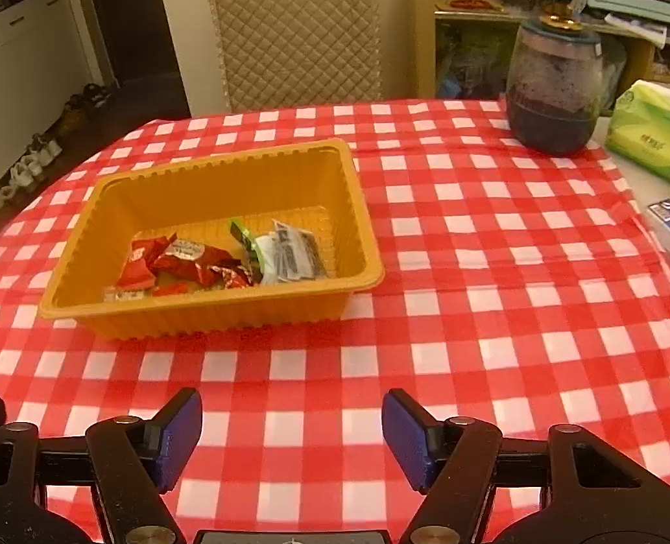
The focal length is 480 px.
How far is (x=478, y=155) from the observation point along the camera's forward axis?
0.57m

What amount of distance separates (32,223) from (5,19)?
230.6 cm

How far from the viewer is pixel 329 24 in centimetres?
113.3

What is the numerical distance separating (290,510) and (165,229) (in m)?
0.34

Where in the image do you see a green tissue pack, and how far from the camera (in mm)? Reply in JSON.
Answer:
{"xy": [650, 137], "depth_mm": 532}

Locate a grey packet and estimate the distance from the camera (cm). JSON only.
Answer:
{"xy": [287, 251], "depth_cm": 41.9}

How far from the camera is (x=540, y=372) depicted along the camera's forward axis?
35.0 centimetres

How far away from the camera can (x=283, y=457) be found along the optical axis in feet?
1.04

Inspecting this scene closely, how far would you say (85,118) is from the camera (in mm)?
2611

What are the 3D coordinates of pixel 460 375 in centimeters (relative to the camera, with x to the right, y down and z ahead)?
(9.6, 7.8, 35.6)

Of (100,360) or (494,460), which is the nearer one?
(494,460)

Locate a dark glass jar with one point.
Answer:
[556, 92]

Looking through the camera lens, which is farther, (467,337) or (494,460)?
(467,337)

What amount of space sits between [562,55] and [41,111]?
280.1 cm

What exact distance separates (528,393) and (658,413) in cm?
11.6

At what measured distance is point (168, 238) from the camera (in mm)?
498

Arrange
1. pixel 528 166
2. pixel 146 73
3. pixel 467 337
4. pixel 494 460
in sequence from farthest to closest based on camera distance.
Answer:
pixel 146 73
pixel 528 166
pixel 467 337
pixel 494 460

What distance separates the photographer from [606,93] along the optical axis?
3.730ft

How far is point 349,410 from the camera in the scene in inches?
13.36

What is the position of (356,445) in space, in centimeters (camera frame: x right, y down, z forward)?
(1.6, 11.9, 32.0)
